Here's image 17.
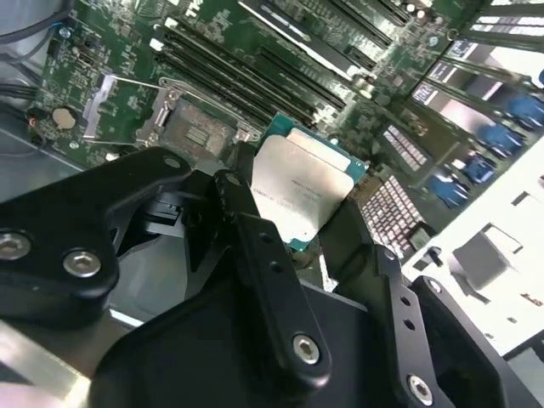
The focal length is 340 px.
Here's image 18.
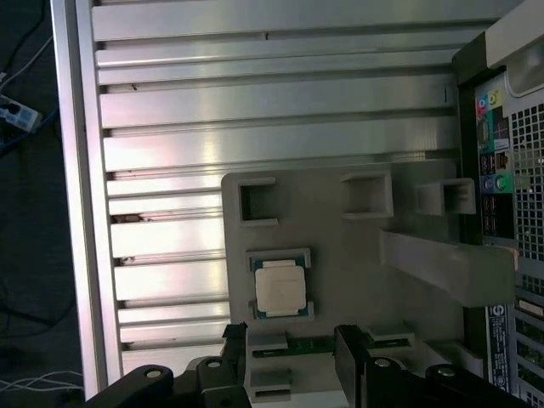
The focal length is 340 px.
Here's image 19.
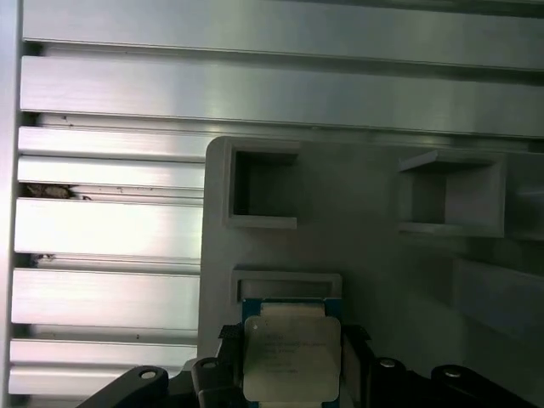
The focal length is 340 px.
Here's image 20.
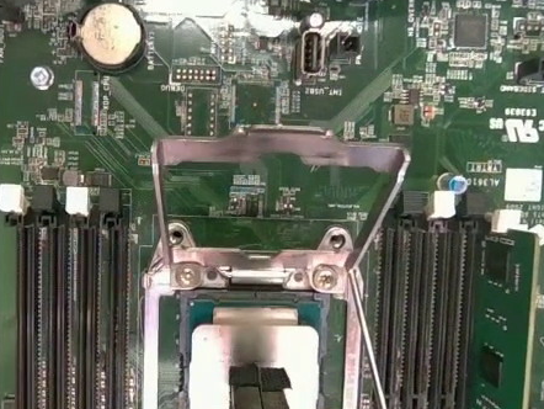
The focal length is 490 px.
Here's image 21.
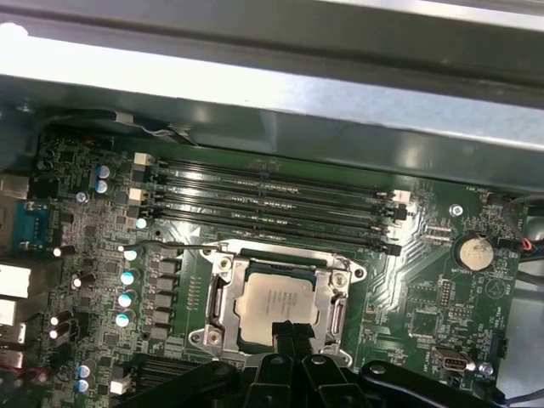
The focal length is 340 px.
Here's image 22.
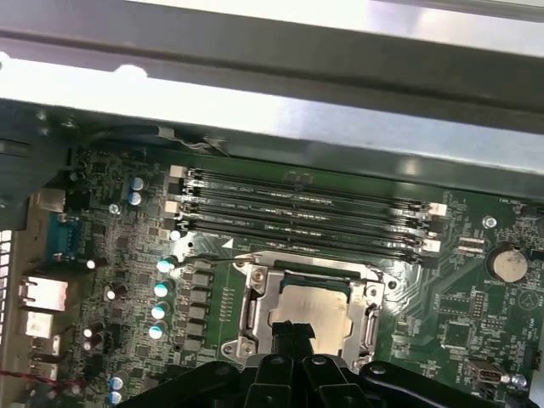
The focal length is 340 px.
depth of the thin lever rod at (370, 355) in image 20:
179 millimetres
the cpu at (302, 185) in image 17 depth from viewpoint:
141 millimetres
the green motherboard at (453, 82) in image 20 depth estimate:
178 millimetres
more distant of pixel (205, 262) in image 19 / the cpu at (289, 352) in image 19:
pixel (205, 262) in image 19
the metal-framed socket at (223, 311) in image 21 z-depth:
206 millimetres
